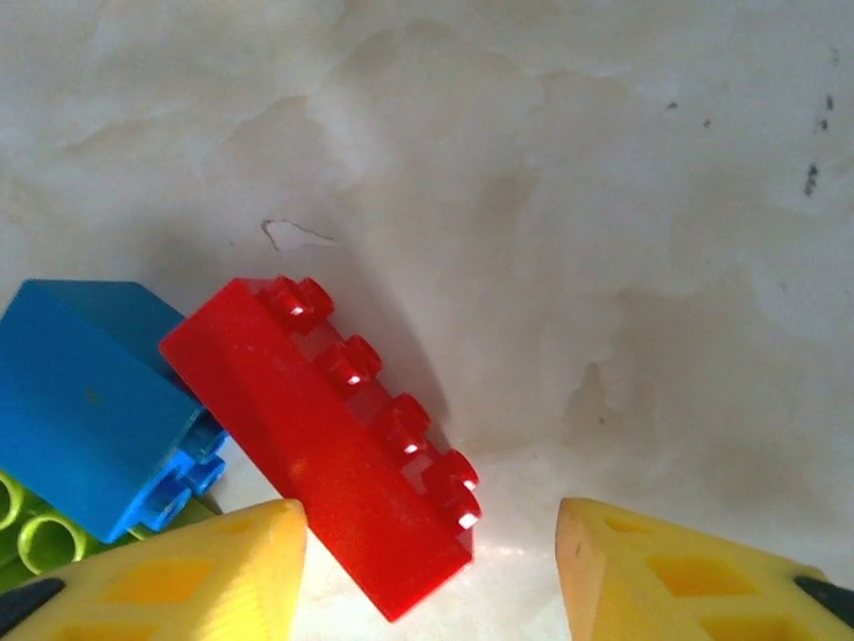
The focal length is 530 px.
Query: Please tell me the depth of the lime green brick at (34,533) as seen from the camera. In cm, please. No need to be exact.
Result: 11 cm.
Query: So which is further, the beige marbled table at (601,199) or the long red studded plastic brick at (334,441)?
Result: The beige marbled table.
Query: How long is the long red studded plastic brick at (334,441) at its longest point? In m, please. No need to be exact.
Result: 0.06 m.
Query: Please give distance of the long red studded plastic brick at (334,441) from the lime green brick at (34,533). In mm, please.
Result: 70 mm.
